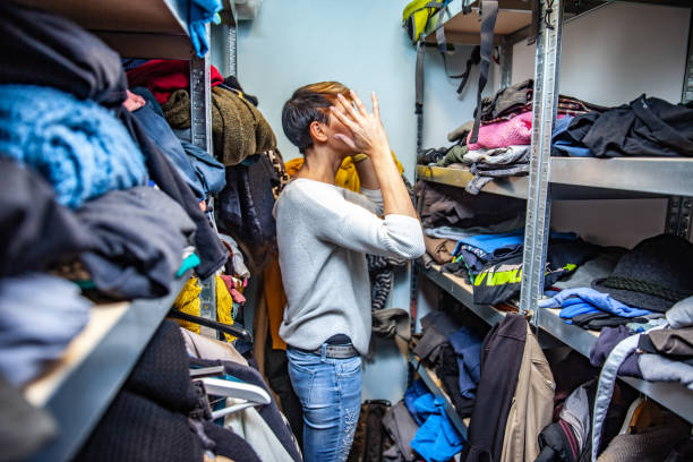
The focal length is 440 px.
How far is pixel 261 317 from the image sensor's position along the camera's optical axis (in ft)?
5.79

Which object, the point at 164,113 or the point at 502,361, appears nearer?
the point at 164,113

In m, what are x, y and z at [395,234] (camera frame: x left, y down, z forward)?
(-0.12, 0.01, 1.09)

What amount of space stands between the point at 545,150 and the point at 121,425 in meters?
0.98

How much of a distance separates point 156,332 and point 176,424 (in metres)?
0.14

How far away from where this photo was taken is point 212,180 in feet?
2.60

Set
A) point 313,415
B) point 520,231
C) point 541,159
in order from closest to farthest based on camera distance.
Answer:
point 541,159
point 313,415
point 520,231

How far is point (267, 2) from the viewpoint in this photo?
5.83 feet

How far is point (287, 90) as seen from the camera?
184cm

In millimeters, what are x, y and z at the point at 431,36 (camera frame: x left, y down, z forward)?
(-353, -801, 1801)

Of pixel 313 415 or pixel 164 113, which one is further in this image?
pixel 313 415

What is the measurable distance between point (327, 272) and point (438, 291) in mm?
995

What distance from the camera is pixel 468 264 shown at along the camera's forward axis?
141 cm

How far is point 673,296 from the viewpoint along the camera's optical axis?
872mm

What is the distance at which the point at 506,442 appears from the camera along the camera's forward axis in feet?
3.54

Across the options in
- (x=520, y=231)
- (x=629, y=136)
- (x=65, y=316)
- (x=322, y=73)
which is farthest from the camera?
(x=322, y=73)

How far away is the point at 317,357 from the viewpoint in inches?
48.3

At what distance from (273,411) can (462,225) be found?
1.13 m

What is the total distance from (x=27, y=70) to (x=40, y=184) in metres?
0.16

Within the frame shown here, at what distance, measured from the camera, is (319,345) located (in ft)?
3.98

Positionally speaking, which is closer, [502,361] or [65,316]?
[65,316]

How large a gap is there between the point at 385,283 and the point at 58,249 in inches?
67.8

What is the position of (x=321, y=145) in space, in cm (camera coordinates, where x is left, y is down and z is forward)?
(7, -25, 128)
